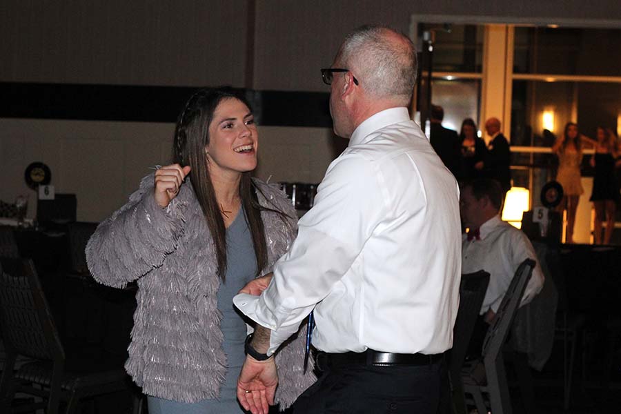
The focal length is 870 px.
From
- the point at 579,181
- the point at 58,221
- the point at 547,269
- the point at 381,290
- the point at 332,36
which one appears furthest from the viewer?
the point at 579,181

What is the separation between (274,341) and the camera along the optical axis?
2078mm

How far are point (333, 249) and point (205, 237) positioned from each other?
625 millimetres

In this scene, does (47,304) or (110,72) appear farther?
(110,72)

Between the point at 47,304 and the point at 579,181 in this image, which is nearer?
the point at 47,304

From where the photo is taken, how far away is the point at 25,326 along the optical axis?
379cm

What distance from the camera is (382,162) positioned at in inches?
76.4

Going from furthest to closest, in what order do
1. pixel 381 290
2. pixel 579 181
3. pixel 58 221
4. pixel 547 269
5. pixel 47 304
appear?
pixel 579 181
pixel 58 221
pixel 547 269
pixel 47 304
pixel 381 290

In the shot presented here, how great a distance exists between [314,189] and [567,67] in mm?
9104

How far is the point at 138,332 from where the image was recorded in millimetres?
2393

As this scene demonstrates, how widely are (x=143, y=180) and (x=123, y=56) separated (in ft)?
23.7

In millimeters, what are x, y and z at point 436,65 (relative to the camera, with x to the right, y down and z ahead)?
(2029, -2285, 13992)

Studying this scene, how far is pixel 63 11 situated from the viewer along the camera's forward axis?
373 inches

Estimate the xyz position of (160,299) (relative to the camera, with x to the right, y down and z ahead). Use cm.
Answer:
(-41, 25, 237)

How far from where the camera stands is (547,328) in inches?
208

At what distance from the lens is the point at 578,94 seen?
1384cm

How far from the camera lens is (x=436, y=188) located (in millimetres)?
2021

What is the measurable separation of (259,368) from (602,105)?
41.6ft

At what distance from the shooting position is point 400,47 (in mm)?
2051

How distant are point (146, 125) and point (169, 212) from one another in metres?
7.35

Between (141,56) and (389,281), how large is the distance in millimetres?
7939

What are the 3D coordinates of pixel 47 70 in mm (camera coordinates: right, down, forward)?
(-2899, -1512, 9586)

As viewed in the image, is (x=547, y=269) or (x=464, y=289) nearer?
(x=464, y=289)
